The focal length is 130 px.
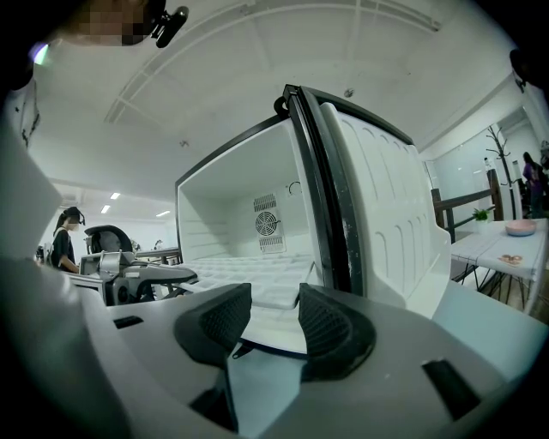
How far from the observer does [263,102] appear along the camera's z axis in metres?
2.110

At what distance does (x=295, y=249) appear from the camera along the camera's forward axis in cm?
38.3

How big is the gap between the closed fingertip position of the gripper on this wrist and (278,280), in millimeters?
31

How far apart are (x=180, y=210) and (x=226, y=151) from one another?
0.757ft

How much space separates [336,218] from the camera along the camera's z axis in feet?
0.394

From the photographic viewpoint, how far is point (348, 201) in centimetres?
12.1

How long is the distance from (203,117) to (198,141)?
0.501m

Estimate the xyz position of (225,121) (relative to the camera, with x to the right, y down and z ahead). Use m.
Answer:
(-1.059, -2.056, 2.228)

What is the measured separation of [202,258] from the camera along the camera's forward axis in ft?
1.189

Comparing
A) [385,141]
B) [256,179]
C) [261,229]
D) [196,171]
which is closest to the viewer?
[385,141]

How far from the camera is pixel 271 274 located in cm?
14.5

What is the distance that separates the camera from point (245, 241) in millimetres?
461

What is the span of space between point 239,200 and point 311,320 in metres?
0.456

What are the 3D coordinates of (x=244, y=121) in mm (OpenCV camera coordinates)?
(-678, -2156, 2405)

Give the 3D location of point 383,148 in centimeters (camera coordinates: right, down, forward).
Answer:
(19.5, -12.9, 17.8)

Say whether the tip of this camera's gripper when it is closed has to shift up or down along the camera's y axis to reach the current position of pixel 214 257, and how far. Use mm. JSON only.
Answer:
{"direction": "down", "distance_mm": 76}

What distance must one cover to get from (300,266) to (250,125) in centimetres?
328.3

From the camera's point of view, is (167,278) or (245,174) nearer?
(167,278)

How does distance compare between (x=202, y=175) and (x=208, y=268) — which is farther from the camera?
(x=202, y=175)

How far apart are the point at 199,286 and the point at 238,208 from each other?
1.201 ft

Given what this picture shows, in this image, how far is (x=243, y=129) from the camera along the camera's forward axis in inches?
100.69

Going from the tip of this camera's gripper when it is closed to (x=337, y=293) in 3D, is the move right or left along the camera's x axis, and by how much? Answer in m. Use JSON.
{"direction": "right", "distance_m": 0.052}

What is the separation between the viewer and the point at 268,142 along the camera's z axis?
226mm

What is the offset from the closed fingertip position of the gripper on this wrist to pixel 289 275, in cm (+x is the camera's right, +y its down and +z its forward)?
(2.2, 1.1, 3.3)

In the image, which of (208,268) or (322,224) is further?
(208,268)

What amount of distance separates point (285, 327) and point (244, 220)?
1.163ft

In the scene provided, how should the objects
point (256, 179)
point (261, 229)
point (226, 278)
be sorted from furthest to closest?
point (261, 229), point (256, 179), point (226, 278)
